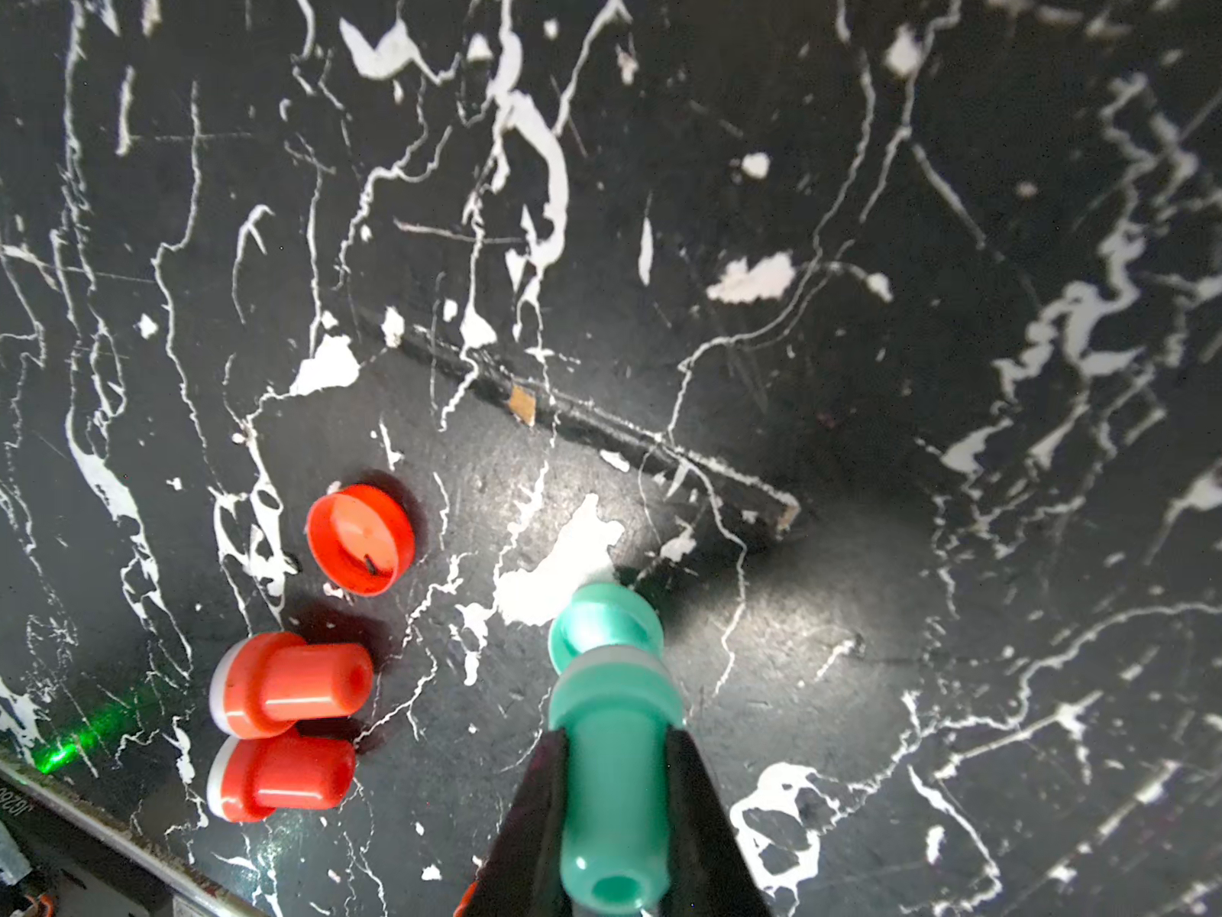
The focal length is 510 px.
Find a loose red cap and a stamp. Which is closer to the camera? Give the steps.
Loose red cap: pixel (360, 540), depth ≈ 13.4 cm
Stamp: pixel (615, 811), depth ≈ 7.4 cm
Compare the depths: 7.4 < 13.4
Closer: stamp
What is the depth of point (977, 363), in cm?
8.8
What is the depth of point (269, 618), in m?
0.157
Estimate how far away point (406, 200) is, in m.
0.104
